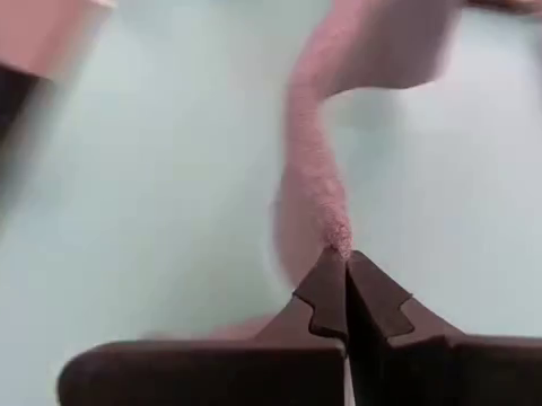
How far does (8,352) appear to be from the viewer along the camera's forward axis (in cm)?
33.5

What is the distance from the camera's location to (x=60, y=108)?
1.538ft

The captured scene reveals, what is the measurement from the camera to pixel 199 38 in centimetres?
54.6

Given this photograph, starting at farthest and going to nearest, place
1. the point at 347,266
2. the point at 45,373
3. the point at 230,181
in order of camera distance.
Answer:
the point at 230,181 > the point at 45,373 > the point at 347,266

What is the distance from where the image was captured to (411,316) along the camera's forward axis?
0.064 m

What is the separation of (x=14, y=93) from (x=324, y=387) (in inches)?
22.00

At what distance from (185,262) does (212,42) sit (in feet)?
1.105

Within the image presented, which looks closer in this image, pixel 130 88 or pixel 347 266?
pixel 347 266

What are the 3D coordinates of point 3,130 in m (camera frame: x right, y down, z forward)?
(-0.304, -0.083, 0.442)

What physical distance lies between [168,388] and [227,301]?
0.354 meters

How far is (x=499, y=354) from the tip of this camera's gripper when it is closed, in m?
0.075

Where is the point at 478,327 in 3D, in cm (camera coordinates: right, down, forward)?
(23.3, 14.0, 39.0)

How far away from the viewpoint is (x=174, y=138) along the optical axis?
1.549 feet

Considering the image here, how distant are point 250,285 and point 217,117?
23.0 cm

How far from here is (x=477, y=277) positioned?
0.422 meters

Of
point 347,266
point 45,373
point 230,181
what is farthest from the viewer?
point 230,181

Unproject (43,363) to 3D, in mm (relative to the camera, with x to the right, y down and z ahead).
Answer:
(-197, 140, 333)

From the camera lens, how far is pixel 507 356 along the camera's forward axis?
32 millimetres

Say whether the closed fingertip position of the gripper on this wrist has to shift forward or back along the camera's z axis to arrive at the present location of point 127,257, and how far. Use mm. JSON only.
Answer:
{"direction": "forward", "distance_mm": 283}

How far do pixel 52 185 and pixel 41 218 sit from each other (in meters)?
0.041

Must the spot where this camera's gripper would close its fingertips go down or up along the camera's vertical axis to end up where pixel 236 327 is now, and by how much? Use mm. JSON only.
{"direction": "down", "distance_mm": 104}

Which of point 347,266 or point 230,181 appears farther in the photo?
point 230,181

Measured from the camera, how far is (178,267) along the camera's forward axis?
39.2 cm

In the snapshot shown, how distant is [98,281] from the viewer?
375 mm

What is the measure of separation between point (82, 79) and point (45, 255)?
240 millimetres

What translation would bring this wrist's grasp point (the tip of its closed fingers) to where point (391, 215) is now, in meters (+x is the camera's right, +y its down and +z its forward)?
(0.130, -0.003, 0.336)
